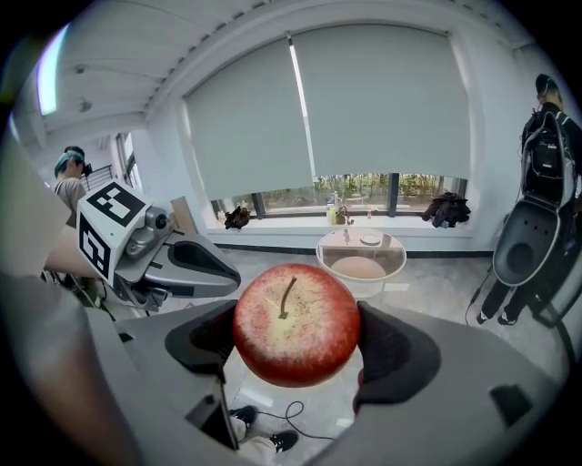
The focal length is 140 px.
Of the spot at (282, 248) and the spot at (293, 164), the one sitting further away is the spot at (282, 248).
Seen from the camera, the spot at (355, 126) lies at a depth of 3.7ft.
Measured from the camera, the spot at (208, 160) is 6.2ft away.
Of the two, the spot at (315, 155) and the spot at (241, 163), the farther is the spot at (241, 163).
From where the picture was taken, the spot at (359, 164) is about 4.3ft away.
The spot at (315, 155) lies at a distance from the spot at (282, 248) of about 4.2ft.
